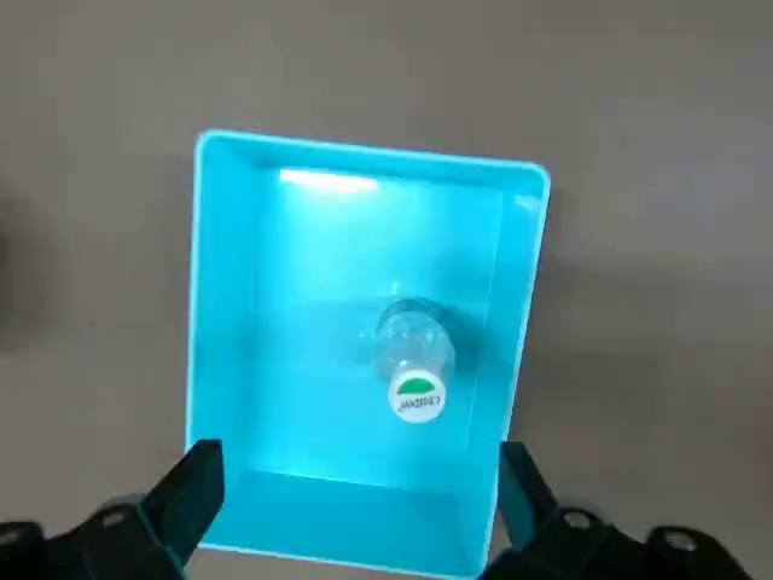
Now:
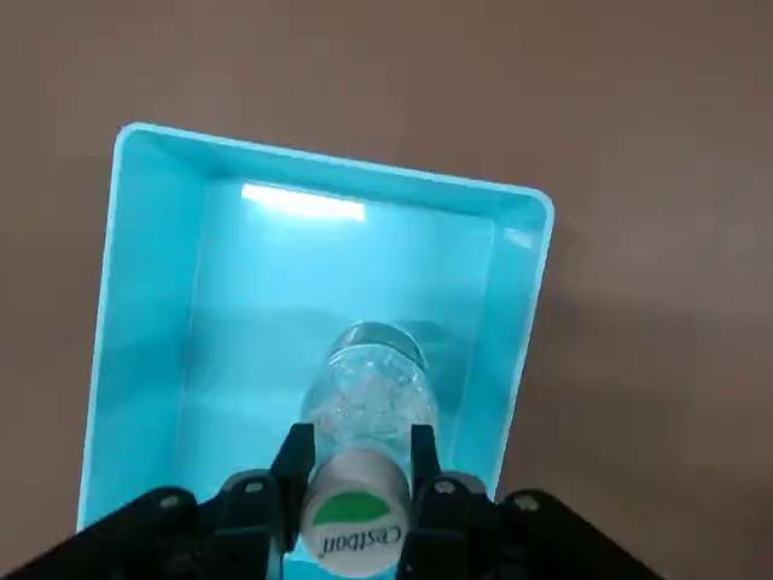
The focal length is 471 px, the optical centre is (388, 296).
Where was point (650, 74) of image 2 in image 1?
[630, 55]
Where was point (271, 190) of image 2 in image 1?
[311, 177]
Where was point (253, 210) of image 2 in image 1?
[297, 194]
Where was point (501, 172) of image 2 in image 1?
[505, 149]
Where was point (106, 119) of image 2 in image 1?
[170, 125]
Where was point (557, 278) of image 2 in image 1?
[557, 237]
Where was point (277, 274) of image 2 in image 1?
[321, 248]
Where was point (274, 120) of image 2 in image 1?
[311, 117]
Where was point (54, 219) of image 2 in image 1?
[133, 213]
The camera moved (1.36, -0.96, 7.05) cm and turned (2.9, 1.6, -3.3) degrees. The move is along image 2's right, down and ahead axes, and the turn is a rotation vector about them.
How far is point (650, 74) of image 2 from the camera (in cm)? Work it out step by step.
Match in image 1: (630, 55)
Lens distortion: small
Corrected for the turn = (630, 55) rotated by (-2.9, -1.6, 3.3) degrees = (620, 101)
Parallax in x = 620 − 650 = -30 px
Pixels from centre = 620 − 388 = 232 px
Depth = (focal length × move right − pixels from centre × move ahead) ÷ parallax = (471 × 1.36 − 232 × 7.05) ÷ (-30) = (640.56 − 1635.6) ÷ (-30) = -995.04 ÷ (-30) = 33.2 cm
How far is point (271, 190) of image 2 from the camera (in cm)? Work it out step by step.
Match in image 1: (311, 177)
Lens distortion: small
Corrected for the turn = (311, 177) rotated by (-2.9, -1.6, 3.3) degrees = (305, 197)
Parallax in x = 305 − 271 = 34 px
Pixels from centre = 305 − 388 = -83 px
Depth = (focal length × move right − pixels from centre × move ahead) ÷ parallax = (471 × 1.36 − (-83) × 7.05) ÷ 34 = (640.56 − (-585.15)) ÷ 34 = 1225.71 ÷ 34 = 36.1 cm
